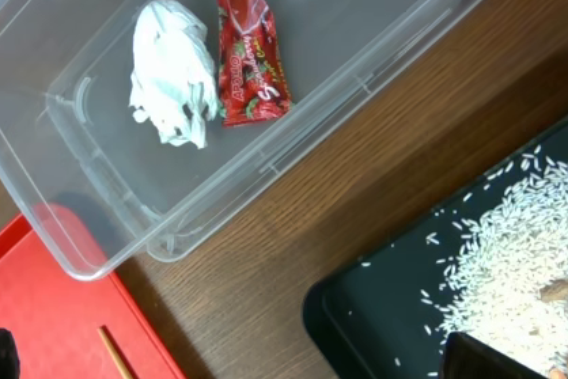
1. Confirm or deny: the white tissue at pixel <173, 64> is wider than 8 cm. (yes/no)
No
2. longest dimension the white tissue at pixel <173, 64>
10.0 cm
